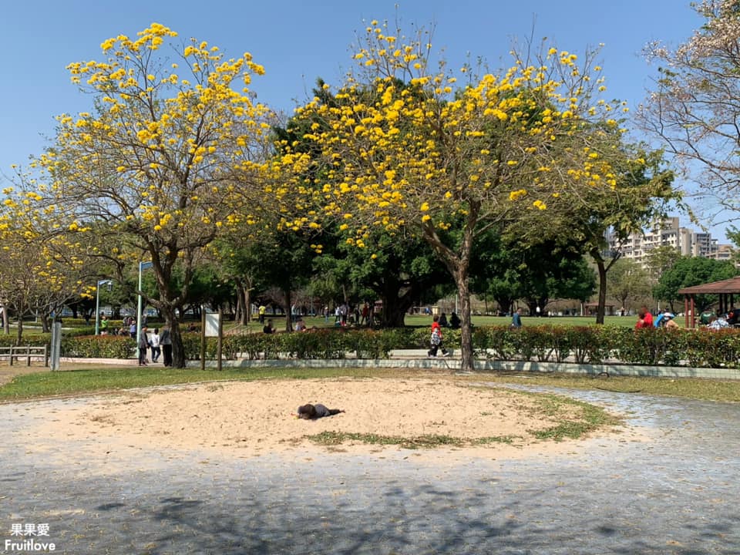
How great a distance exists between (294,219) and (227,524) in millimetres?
13011

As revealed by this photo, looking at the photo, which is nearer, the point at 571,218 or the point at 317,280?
the point at 571,218

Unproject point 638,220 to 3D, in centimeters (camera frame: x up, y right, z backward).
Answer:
(223, 1043, -2350)

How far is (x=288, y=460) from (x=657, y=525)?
12.2 ft

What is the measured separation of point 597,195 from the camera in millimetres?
16516

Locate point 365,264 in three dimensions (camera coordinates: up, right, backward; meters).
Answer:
(0.51, -0.16, -23.03)

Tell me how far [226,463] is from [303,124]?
57.8ft

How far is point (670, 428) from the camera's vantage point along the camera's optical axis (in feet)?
27.7

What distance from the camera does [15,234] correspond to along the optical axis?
15.2 meters

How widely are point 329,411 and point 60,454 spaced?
138 inches

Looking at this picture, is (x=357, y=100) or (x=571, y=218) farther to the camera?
(x=571, y=218)

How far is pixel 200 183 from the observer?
16031mm

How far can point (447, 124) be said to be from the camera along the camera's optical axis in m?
13.9

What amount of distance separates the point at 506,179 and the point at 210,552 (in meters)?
12.3

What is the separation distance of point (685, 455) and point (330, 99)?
55.1 feet

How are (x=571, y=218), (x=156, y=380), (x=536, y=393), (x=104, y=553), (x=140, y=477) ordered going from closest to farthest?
1. (x=104, y=553)
2. (x=140, y=477)
3. (x=536, y=393)
4. (x=156, y=380)
5. (x=571, y=218)

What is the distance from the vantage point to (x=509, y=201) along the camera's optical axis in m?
14.7

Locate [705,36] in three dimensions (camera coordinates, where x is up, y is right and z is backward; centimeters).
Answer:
(664, 925, -1669)

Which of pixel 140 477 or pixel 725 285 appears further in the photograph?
pixel 725 285

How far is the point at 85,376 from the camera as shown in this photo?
15.6m

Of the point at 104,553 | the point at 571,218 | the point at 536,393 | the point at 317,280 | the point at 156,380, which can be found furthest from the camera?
the point at 317,280

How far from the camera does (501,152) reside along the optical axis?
14461 mm

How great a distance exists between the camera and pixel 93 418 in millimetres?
8945
